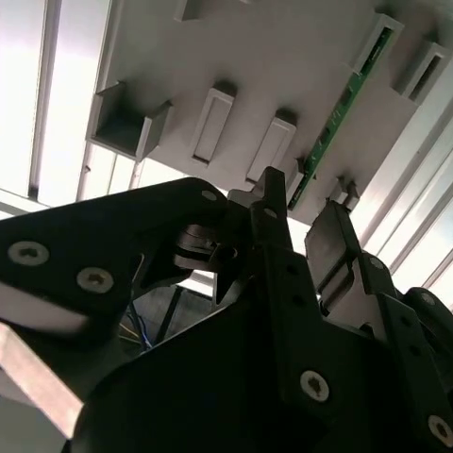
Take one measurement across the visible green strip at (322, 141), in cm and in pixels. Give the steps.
Real size ≈ 12.9 cm
Opposite edges: (289, 202), (386, 28)
Size in the image = √((386 − 289)² + (202 − 28)²) = 199 px
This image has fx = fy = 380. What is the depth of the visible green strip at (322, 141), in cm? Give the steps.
Depth = focal length × real size ÷ size in the image = 380 × 12.9 ÷ 199 = 24.6 cm
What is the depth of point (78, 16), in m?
0.247
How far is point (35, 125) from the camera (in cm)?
28.9
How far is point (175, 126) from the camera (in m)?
0.276
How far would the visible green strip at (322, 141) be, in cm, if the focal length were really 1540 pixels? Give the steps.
Depth = focal length × real size ÷ size in the image = 1540 × 12.9 ÷ 199 = 99.8 cm
